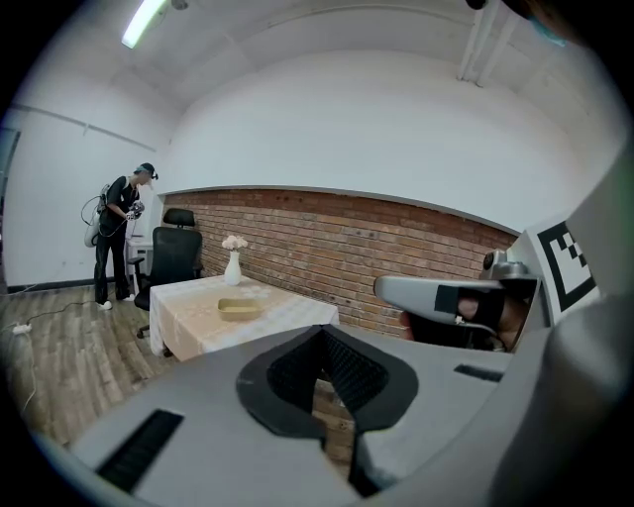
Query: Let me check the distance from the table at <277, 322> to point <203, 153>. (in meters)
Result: Somewhere around 1.842 m.
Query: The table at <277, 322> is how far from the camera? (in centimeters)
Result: About 56.3 cm.
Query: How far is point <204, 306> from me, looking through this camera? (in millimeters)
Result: Close to 529 mm.
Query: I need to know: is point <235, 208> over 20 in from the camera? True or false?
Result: true
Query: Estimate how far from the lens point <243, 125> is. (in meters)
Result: Approximately 1.048 m.
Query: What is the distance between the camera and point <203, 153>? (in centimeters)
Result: I'd estimate 120.6 cm.
